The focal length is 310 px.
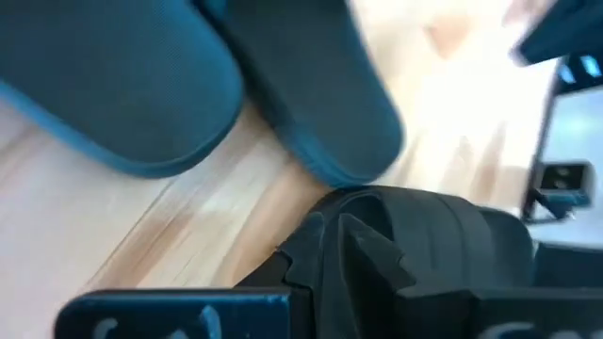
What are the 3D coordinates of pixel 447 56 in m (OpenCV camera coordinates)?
(0.143, -0.116, 0.302)

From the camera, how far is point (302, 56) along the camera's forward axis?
18.1cm

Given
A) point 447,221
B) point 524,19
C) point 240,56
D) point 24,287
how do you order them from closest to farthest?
point 24,287, point 240,56, point 447,221, point 524,19

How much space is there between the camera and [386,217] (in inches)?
7.20

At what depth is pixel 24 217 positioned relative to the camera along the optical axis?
12.5 centimetres

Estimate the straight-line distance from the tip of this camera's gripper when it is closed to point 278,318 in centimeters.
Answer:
7.5

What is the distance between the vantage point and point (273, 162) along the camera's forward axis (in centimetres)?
19.0

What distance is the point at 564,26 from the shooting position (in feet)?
0.554

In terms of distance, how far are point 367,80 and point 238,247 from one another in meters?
0.137

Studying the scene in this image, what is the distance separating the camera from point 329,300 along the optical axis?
0.176 metres

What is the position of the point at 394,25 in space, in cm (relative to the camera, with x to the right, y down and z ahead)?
(7.8, -12.6, 26.1)

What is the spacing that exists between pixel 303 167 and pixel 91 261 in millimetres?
124

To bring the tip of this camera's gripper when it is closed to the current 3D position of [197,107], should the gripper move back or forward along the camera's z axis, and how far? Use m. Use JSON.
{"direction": "forward", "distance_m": 0.030}

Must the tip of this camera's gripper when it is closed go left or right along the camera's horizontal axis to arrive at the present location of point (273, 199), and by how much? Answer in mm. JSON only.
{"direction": "left", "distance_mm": 29}

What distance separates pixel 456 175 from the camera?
30.2cm

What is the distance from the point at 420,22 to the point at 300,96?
0.180m

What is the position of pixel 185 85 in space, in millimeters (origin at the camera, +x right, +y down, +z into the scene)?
(-54, -40, 138)

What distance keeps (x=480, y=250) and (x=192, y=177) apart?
189 mm

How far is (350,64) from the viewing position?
7.91 inches

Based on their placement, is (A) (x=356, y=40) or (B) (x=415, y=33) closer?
(A) (x=356, y=40)

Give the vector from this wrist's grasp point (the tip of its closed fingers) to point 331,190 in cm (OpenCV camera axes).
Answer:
(0.8, -0.7, 10.1)

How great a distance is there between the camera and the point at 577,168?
0.338m

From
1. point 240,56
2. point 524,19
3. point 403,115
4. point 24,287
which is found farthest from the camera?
point 524,19

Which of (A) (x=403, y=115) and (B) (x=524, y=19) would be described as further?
(B) (x=524, y=19)

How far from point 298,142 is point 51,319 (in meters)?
0.141

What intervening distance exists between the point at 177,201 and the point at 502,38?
421mm
